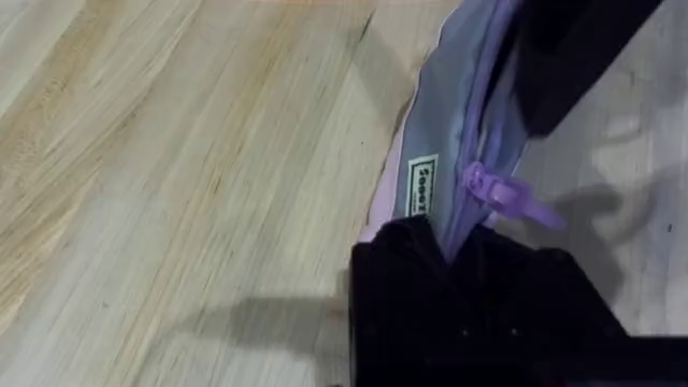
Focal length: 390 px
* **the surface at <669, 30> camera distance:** 31.9cm
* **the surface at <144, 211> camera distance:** 26.6cm
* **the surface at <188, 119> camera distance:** 28.9cm
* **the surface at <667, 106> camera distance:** 29.5cm
